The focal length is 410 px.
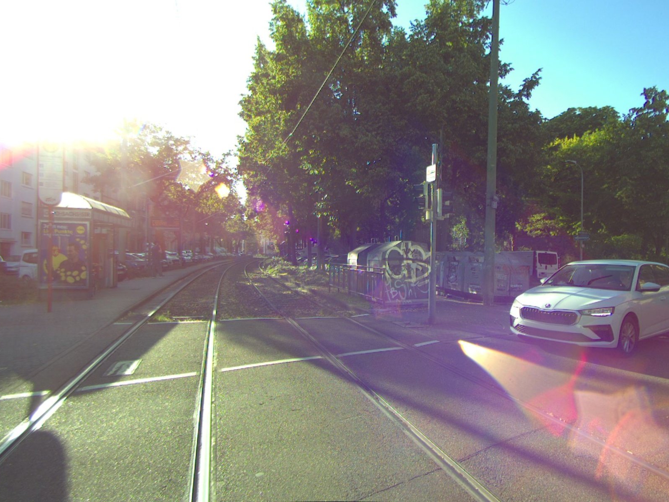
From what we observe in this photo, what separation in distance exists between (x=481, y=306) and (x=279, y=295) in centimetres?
710

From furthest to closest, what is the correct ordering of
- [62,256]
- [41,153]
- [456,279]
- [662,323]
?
[456,279] → [62,256] → [41,153] → [662,323]

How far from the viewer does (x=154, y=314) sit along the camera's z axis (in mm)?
9520

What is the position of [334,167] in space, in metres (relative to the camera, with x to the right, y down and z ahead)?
(0.01, -3.94, 20.43)

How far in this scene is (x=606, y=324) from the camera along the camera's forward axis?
20.3 feet

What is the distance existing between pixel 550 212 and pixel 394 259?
1680 inches

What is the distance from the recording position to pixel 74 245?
38.5ft

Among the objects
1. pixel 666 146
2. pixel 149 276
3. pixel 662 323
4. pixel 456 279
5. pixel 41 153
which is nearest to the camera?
pixel 662 323

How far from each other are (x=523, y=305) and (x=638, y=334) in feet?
5.64

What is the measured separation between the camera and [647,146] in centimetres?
2859

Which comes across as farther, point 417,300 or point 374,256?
point 374,256

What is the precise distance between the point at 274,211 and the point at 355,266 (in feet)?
142

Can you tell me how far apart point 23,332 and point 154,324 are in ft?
6.80

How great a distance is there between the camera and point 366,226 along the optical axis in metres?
65.7

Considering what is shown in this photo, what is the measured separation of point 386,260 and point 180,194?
4202 cm

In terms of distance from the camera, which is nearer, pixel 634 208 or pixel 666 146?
pixel 666 146

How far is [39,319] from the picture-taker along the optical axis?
26.4 ft

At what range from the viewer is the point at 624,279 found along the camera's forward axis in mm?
6737

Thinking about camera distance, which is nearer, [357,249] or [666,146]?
[357,249]

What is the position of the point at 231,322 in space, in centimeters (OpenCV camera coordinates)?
(-204, 135, 813)

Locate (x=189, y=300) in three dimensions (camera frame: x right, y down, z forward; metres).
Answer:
(-4.54, 1.49, 12.94)

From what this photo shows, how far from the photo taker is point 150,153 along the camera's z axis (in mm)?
32042

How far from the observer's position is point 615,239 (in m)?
27.7
